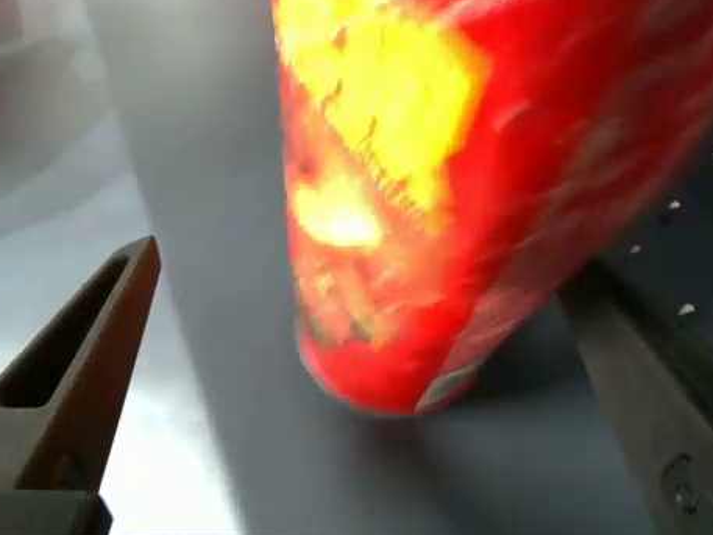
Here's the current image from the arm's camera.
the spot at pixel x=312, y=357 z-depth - 17.9 centimetres
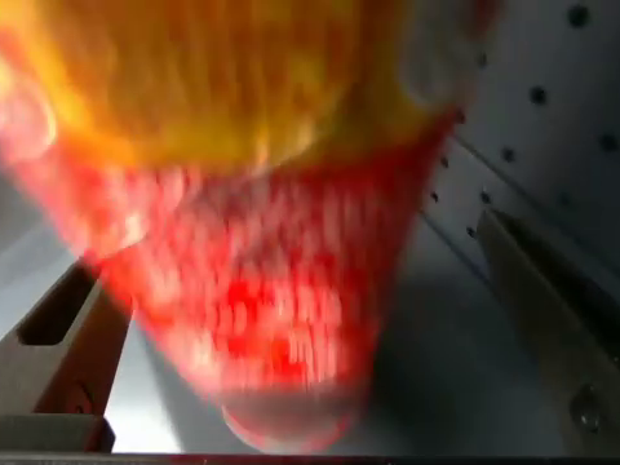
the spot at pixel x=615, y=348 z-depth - 7.7 centimetres
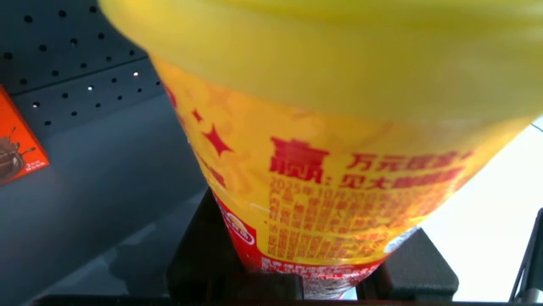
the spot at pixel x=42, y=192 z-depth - 23.5 centimetres
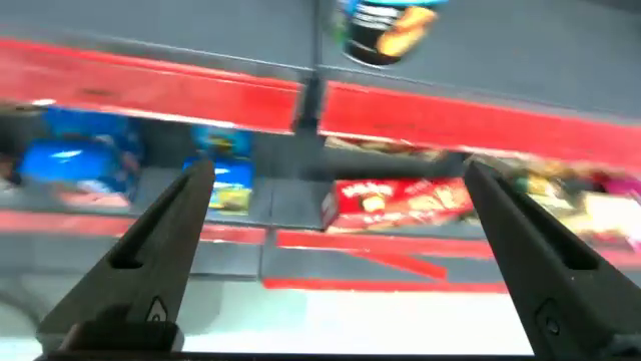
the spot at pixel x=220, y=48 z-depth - 20.7 centimetres
